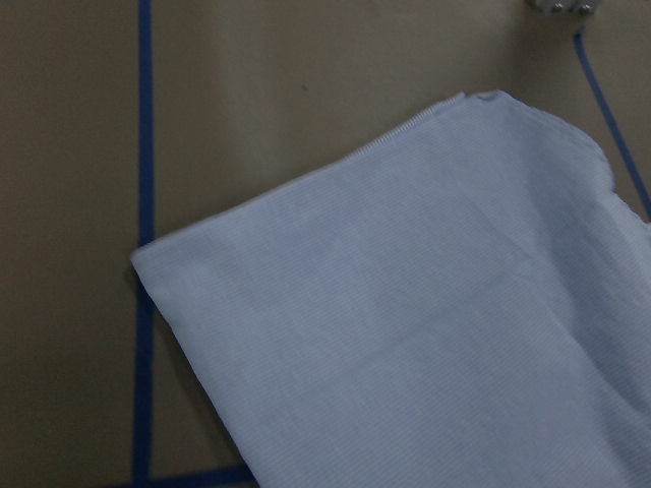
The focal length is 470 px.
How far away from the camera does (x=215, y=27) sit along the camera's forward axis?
15.05 inches

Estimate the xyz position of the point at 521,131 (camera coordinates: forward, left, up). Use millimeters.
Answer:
(400, -165, 98)

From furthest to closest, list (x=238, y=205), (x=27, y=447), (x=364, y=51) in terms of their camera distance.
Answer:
(x=364, y=51), (x=238, y=205), (x=27, y=447)

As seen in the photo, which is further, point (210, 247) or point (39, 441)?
point (210, 247)

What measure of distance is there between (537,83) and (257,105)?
255mm

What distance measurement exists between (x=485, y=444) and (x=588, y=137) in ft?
0.876

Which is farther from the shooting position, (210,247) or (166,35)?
(166,35)

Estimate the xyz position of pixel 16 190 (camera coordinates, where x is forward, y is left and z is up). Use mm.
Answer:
(302, 198, 36)

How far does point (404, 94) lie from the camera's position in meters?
0.393

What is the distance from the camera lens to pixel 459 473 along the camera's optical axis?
0.919 feet

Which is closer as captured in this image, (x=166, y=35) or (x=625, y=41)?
(x=166, y=35)

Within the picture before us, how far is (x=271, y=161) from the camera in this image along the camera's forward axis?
0.344 meters

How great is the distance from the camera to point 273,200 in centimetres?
32.7

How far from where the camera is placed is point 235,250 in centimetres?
30.7

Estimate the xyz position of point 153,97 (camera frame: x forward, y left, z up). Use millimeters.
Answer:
(347, 127, 110)

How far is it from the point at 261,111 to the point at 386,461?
257 mm

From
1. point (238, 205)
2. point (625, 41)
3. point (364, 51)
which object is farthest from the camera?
point (625, 41)

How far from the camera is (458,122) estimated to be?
390 millimetres

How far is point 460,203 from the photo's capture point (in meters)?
0.356

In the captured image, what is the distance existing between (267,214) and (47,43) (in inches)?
8.38

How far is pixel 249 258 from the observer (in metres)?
0.306

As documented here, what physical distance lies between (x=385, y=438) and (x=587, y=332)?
0.543 ft

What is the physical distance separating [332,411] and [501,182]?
8.76 inches
